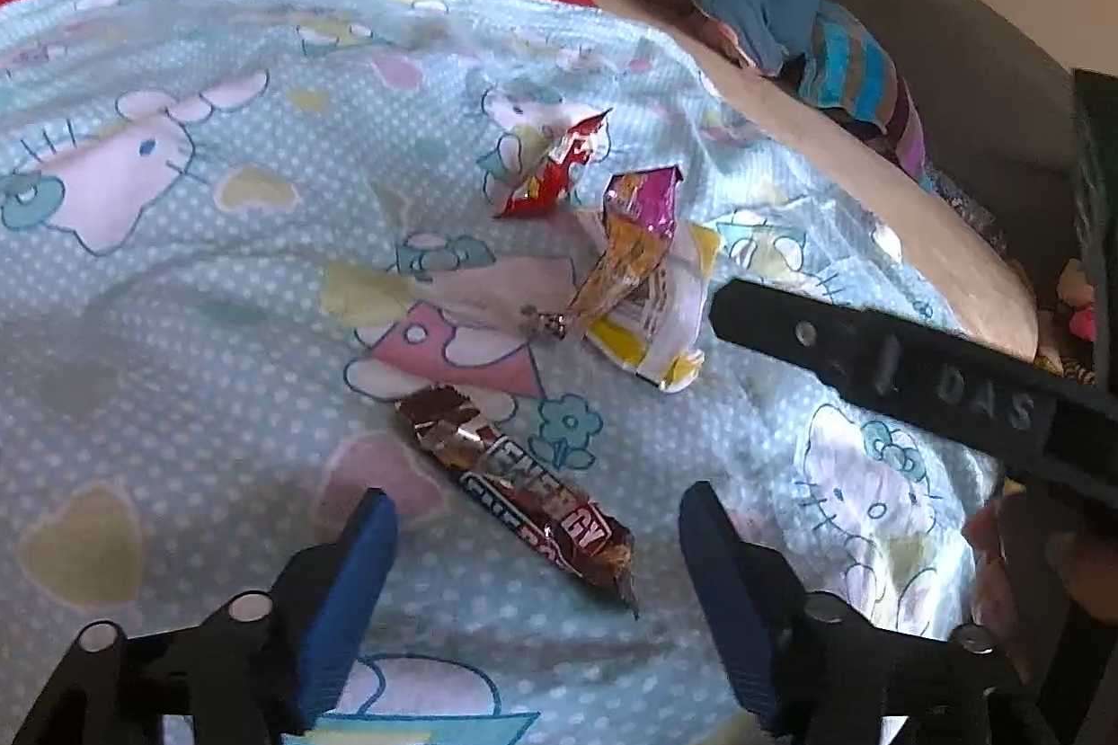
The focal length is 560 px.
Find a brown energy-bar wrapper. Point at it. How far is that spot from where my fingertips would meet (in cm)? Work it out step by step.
Where the fingertips would meet: pixel (529, 511), depth ≈ 13.1 cm
Brown energy-bar wrapper: pixel (523, 495), depth ≈ 13.4 cm
Forward = object depth - fingertip depth = 13.4 - 13.1 = 0.3 cm
Right of the fingertips ≈ -0.1 cm
Down from the fingertips ≈ -0.3 cm
Distance = √(forward² + right² + down²) = √(0.3² + (-0.1)² + (-0.3)²) = 0.4 cm
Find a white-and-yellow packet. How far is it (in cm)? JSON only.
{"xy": [665, 327], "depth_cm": 18.8}
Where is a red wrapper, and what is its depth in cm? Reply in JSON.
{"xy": [554, 172], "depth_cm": 26.6}
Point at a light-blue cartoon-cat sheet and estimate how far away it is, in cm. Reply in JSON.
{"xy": [128, 353], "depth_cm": 13.1}
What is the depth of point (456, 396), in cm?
15.6
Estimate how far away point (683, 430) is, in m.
0.194
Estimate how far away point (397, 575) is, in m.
0.116
